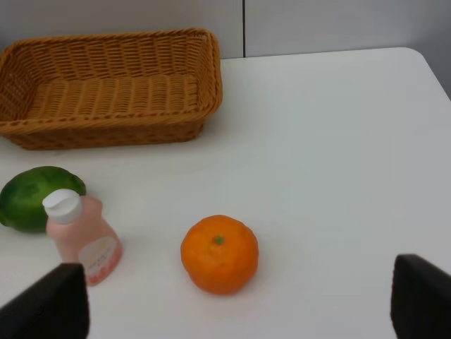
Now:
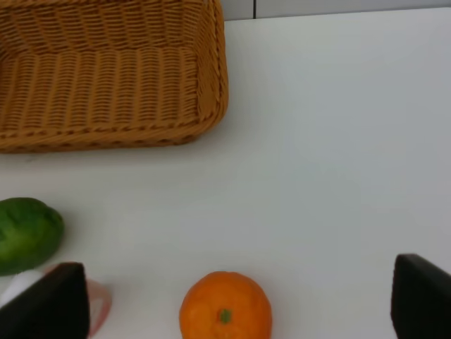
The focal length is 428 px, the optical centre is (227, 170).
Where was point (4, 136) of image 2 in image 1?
[41, 121]
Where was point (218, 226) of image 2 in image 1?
[214, 197]
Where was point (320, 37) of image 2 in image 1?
[297, 68]
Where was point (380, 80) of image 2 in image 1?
[346, 96]
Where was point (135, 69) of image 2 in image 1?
[147, 89]
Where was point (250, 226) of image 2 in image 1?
[241, 196]
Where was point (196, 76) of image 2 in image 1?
[196, 93]
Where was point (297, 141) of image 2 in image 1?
[280, 137]
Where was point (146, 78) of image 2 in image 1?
[155, 95]
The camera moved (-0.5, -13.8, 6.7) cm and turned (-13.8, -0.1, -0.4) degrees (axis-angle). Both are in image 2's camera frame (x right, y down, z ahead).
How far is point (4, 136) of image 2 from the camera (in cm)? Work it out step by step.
Match in image 1: (41, 121)
Lens distortion: small
Without the rotation = (41, 121) rotated by (13.8, 0.1, 0.4) degrees = (32, 10)
Disparity in y = 10 − 136 = -126 px
Pixels from centre = 10 − 170 = -160 px
Depth = (focal length × move down − pixels from centre × move ahead) ÷ disparity = (428 × (-13.8) − (-160) × 6.7) ÷ (-126) = (-5906.4 − (-1072)) ÷ (-126) = -4834.4 ÷ (-126) = 38.4 cm
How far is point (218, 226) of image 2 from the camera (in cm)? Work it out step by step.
Match in image 1: (214, 197)
Lens distortion: small
Without the rotation = (214, 197) rotated by (13.8, 0.1, 0.4) degrees = (215, 93)
Disparity in y = 93 − 226 = -133 px
Pixels from centre = 93 − 170 = -77 px
Depth = (focal length × move down − pixels from centre × move ahead) ÷ disparity = (428 × (-13.8) − (-77) × 6.7) ÷ (-133) = (-5906.4 − (-515.9)) ÷ (-133) = -5390.5 ÷ (-133) = 40.5 cm
